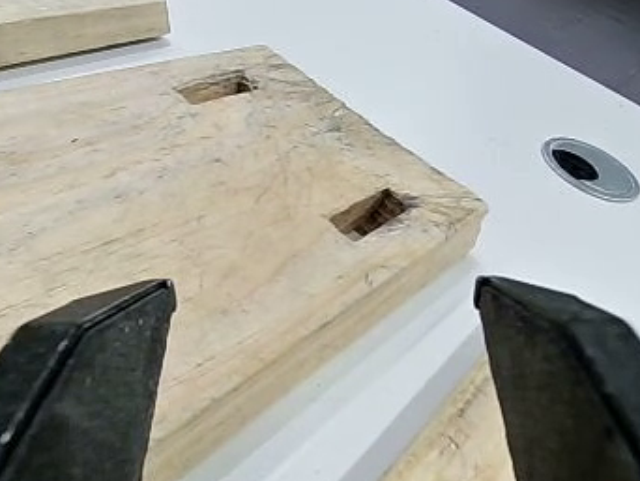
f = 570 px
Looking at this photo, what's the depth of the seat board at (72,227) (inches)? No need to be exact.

I'd say 6 in.

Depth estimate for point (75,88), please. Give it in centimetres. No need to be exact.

21 cm.

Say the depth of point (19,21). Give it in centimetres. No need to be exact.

I'd say 24 cm.

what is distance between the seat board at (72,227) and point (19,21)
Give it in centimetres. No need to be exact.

I get 13 cm.

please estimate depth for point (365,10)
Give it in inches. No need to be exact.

Roughly 16 in.

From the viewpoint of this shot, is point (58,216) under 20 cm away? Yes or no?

Yes

